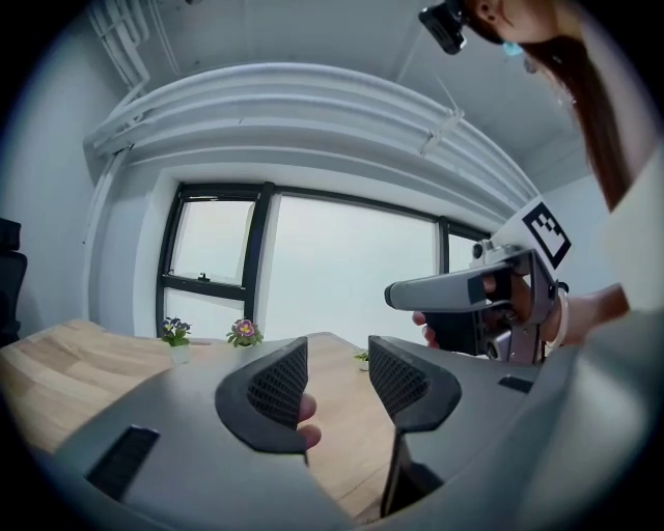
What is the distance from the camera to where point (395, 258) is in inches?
51.85

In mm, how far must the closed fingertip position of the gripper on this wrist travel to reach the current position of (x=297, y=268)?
1128

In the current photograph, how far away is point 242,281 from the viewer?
105.1cm

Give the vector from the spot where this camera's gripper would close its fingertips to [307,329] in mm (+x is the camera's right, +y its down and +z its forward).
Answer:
(-218, 466, 1057)

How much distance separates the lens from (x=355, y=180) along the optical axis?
3.458 ft

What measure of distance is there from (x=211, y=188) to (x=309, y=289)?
4.109 ft

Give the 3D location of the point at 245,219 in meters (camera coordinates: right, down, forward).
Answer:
(-0.721, -0.358, 1.146)

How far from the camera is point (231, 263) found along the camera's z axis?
3.667 ft

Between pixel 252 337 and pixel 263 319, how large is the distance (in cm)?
73.8

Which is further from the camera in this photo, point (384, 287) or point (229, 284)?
point (384, 287)

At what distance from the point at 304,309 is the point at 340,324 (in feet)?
1.023

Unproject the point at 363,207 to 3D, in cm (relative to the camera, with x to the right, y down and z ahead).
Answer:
(25.7, -48.7, 131.6)

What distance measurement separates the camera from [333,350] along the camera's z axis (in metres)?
0.666

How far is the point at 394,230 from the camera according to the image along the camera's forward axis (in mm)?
1341

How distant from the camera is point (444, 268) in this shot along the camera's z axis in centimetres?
131.3

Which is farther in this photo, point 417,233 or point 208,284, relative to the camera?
point 417,233

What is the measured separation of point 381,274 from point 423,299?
1240mm

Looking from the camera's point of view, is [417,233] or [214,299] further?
[417,233]

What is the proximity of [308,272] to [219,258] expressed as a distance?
74.7cm

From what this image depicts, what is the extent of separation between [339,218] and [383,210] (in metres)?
0.409

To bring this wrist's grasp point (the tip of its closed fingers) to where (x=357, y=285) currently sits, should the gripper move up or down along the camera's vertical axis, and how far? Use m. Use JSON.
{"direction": "down", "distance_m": 0.128}

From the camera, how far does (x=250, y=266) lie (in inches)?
41.61

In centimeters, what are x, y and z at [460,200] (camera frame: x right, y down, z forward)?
(113.3, -56.7, 113.3)

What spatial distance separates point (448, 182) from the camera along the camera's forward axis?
1109 mm

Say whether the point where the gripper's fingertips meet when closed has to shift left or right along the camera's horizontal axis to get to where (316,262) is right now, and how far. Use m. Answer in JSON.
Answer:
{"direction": "left", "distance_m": 0.144}
